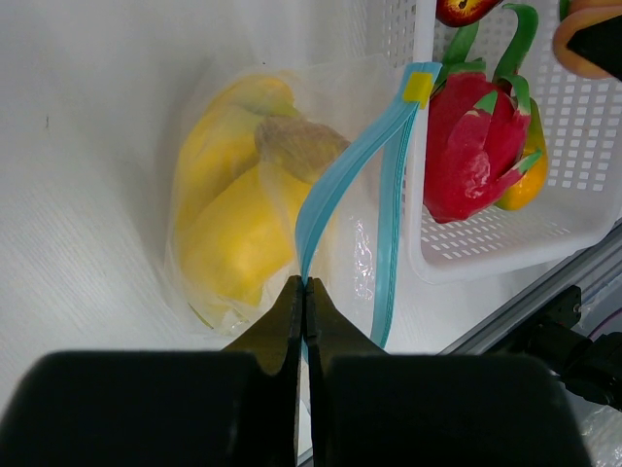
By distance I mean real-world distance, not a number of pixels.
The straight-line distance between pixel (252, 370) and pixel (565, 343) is 586 mm.
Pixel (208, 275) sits 213 mm from the camera.
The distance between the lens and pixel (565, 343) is 495 mm.
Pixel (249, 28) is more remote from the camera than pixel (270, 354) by 200 mm.
